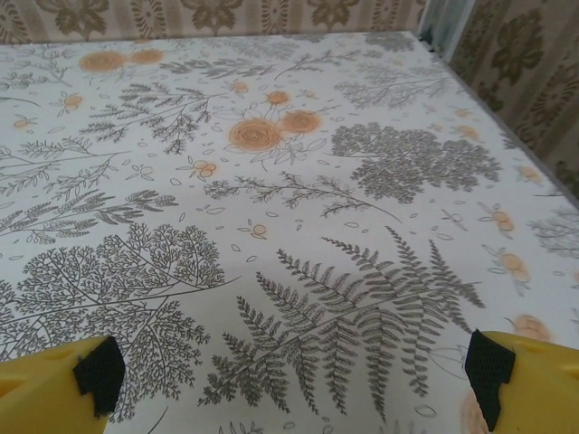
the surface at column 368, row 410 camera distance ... 16.0 cm.
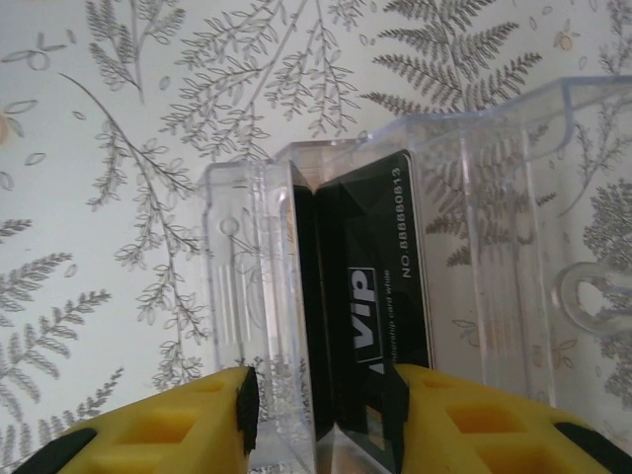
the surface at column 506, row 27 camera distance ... 19.2 cm.
